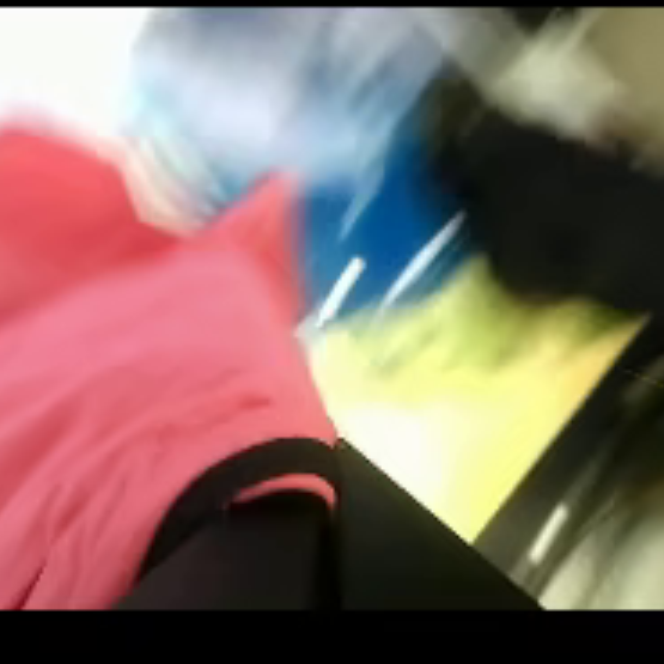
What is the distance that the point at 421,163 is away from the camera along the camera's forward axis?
29.97 inches

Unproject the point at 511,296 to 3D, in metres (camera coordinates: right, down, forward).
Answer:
(0.153, -0.031, 0.740)

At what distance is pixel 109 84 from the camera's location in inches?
23.20

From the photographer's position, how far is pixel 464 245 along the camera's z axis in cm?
74.6

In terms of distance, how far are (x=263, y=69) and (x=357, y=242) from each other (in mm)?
162

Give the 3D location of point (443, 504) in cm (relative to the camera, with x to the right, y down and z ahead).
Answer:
(7.7, 12.0, 60.4)

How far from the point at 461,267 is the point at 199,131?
0.820 ft

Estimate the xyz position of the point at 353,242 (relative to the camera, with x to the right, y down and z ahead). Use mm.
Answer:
(17, -69, 666)

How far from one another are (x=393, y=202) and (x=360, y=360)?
0.537 ft

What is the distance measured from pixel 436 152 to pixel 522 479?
0.962 ft

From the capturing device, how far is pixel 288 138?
2.211 feet

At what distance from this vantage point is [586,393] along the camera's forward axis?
0.758 meters

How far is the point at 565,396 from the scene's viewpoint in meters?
0.737

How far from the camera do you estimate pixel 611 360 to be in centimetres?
80.0

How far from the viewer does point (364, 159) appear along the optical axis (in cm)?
71.7

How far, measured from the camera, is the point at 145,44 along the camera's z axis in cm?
62.7

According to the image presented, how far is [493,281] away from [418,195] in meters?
0.098
